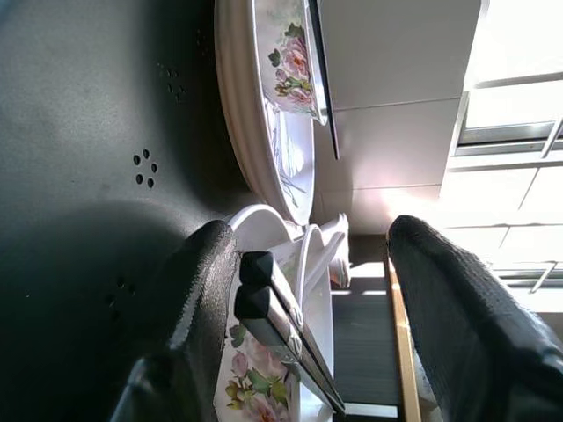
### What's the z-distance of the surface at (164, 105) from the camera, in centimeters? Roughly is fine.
16 cm

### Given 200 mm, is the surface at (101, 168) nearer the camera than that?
yes

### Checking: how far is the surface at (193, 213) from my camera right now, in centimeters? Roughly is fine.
18 cm

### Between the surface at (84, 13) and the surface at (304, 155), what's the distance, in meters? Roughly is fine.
0.26 m

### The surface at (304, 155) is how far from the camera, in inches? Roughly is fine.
14 in

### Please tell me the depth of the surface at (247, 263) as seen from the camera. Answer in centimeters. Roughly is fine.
10 cm

